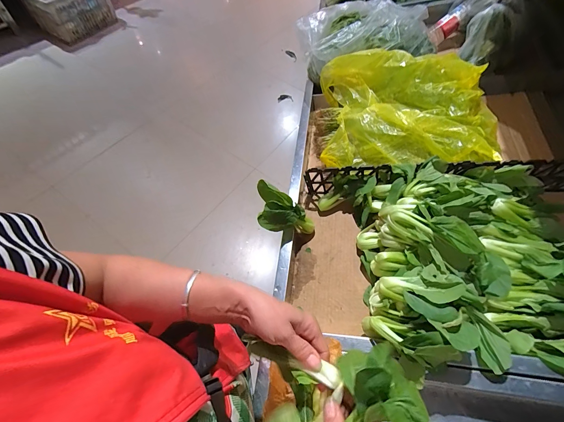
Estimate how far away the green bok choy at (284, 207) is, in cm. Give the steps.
Edge pixels: (257, 191), (314, 226)
True size: about 15.7 cm
Size in pixels = sqrt((314 - 257)^2 + (226 - 191)^2) = 67 px
Focal length: about 280 px
Depth = focal length * true size / size in pixels = 280 * 15.7 / 67 = 65.6 cm
